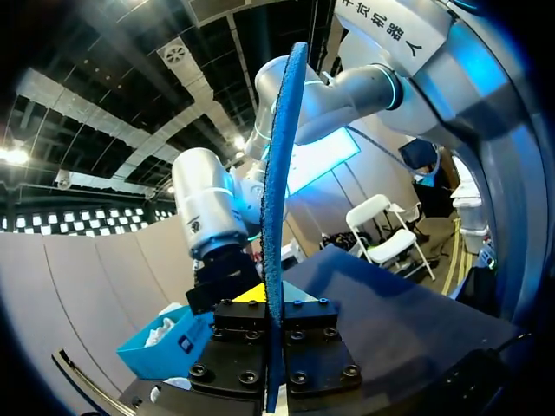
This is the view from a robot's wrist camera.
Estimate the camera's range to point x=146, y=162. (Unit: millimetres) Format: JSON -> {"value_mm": 4548}
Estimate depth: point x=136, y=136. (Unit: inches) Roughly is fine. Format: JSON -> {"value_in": 131}
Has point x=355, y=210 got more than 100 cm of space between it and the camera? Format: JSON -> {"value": true}
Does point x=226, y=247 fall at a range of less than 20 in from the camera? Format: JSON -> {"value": true}
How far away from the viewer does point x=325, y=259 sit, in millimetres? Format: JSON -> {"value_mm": 819}
